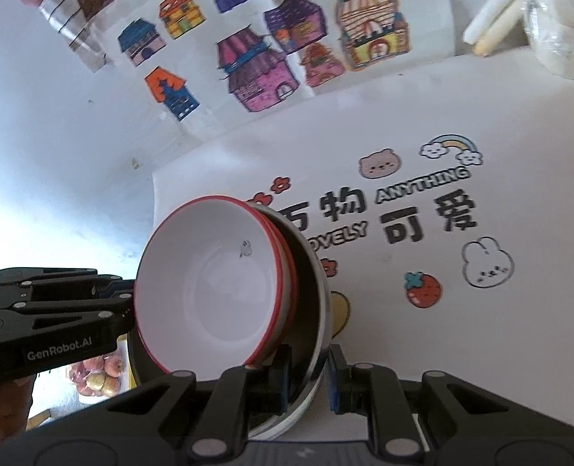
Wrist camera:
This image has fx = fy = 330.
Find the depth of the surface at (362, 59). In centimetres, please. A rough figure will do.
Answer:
34 cm or so.
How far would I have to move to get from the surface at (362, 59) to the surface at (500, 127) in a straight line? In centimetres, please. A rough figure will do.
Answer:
Looks like 17 cm.
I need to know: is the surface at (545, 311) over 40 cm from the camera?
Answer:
no
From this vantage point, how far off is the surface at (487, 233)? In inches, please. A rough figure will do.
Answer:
I'd estimate 9 in.
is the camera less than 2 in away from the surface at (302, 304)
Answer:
no
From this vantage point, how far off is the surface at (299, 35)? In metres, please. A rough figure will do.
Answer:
It's roughly 0.31 m from the lens.
